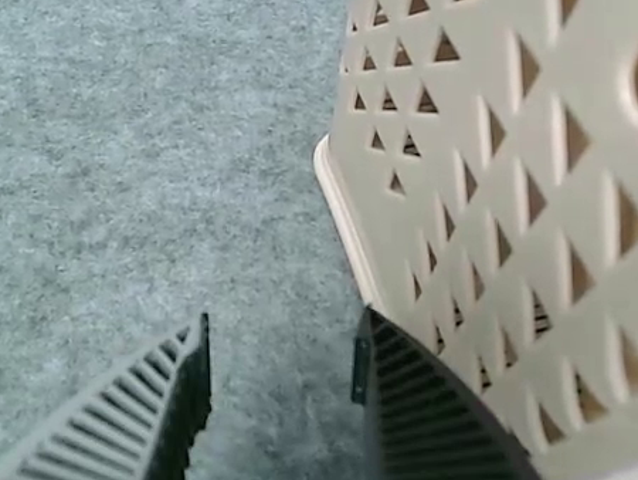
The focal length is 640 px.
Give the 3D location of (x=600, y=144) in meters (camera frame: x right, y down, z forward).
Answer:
(0.038, -0.013, 0.092)

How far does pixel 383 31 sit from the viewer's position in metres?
0.15

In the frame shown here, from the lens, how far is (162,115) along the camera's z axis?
20.8cm

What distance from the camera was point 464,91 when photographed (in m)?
0.12

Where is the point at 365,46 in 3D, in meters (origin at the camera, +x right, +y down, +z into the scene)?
(0.011, -0.048, 0.161)

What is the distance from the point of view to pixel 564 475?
11.9 centimetres

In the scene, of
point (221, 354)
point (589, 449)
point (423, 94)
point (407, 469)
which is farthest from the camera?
point (221, 354)

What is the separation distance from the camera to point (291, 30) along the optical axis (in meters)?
0.24

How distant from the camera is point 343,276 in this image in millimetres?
196

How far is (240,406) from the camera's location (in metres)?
0.17

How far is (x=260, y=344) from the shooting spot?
181 millimetres

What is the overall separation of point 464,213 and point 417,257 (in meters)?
0.03

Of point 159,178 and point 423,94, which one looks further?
point 159,178

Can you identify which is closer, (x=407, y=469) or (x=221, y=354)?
(x=407, y=469)

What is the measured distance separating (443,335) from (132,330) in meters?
0.08

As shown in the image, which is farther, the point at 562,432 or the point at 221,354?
the point at 221,354

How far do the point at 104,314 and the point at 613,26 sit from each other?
0.464ft

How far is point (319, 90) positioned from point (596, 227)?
0.473ft

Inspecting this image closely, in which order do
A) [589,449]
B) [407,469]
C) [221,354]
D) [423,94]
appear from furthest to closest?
[221,354], [423,94], [589,449], [407,469]

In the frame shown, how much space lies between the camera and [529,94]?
10.4 cm

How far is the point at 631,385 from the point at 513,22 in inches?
2.22

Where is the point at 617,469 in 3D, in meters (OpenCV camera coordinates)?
(0.045, 0.035, 0.105)

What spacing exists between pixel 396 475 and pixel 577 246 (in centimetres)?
4.3
